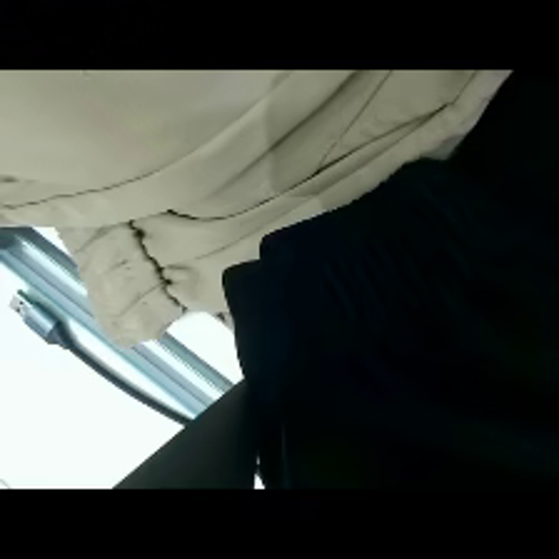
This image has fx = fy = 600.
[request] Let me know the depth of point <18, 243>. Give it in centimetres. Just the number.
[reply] 33
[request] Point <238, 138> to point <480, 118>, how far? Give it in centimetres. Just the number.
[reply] 8
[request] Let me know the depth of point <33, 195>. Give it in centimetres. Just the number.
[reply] 25
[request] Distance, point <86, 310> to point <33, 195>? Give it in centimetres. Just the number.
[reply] 9
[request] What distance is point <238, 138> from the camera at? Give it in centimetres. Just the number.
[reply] 20
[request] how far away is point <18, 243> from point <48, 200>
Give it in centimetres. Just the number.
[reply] 9
